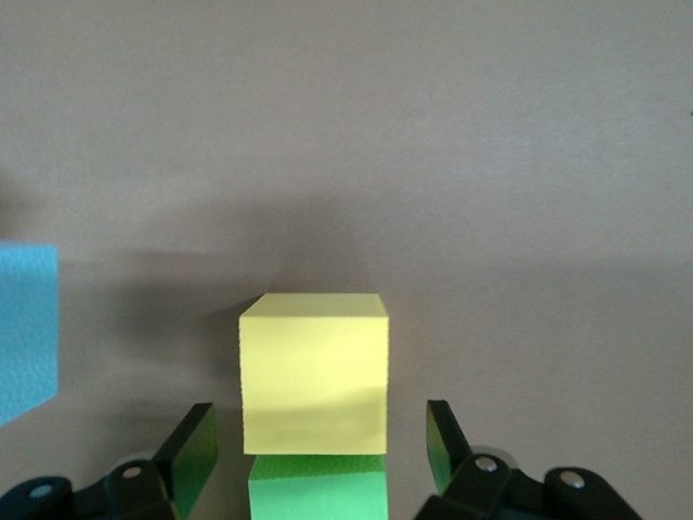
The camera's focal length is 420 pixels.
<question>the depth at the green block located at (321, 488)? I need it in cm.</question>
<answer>18.3cm</answer>
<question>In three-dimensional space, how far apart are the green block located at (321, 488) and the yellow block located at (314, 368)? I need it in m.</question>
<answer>0.055m</answer>
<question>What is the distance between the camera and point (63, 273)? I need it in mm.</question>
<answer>234mm</answer>
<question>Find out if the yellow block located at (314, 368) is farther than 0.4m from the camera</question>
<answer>no</answer>
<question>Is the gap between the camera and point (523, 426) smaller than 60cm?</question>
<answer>yes</answer>
